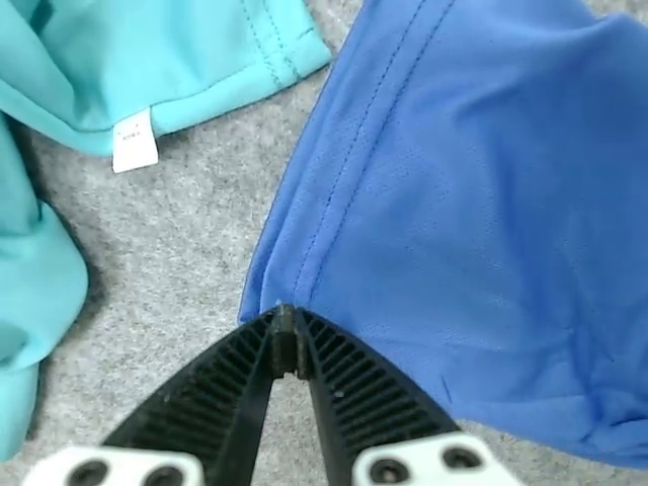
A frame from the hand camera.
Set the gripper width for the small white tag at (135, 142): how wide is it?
1.3 centimetres.

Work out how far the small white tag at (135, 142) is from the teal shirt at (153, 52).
3.0 centimetres.

